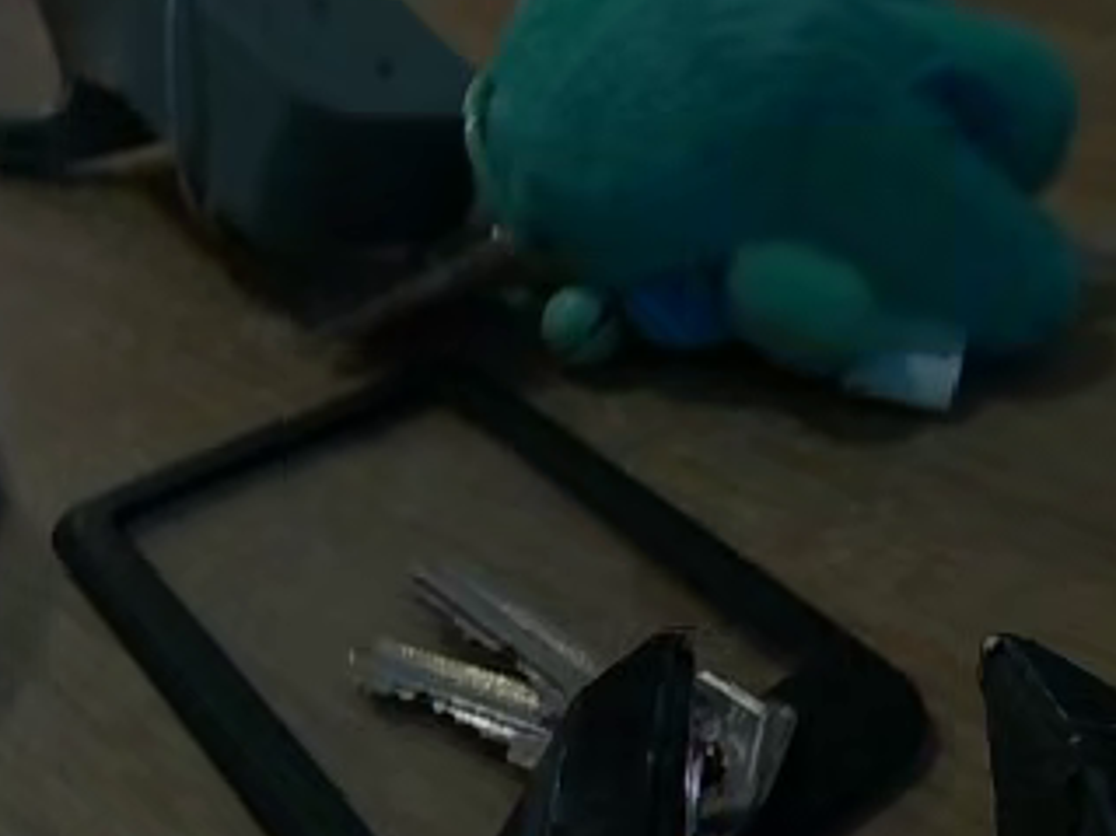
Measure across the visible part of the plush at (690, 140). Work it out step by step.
Real size ≈ 9.5 cm
Opposite edges: (471, 113), (1044, 186)
Size in the image = √((1044 - 471)² + (186 - 113)²) = 578 px
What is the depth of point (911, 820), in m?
0.159
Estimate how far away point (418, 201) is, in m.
0.243
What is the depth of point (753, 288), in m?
0.211
